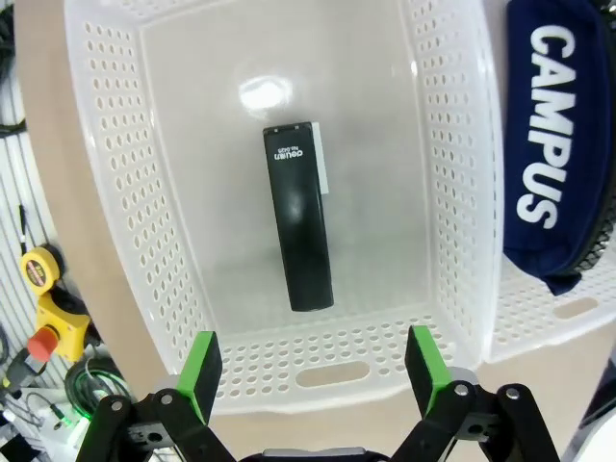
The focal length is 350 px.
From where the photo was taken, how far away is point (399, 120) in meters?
0.229

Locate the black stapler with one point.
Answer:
(297, 218)

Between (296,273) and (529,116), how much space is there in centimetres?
20.2

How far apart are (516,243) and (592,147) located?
98 millimetres

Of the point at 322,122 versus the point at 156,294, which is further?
the point at 322,122

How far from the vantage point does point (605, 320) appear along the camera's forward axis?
0.215 m

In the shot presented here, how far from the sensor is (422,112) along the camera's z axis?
225mm

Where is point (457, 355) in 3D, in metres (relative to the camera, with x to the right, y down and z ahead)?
(0.107, 0.084, 0.226)

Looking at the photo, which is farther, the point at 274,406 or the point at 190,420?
the point at 274,406

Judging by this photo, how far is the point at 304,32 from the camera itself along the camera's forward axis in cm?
20.4

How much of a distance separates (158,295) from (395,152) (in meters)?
0.186

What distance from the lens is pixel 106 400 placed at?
95mm

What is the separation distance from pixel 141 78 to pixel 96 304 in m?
0.201

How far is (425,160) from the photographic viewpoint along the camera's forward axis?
238 mm

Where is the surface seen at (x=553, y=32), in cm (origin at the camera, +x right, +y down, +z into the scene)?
(17.0, -14.3, 16.8)

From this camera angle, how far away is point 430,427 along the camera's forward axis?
8.5 centimetres

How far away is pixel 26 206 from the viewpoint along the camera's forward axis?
1.224 ft
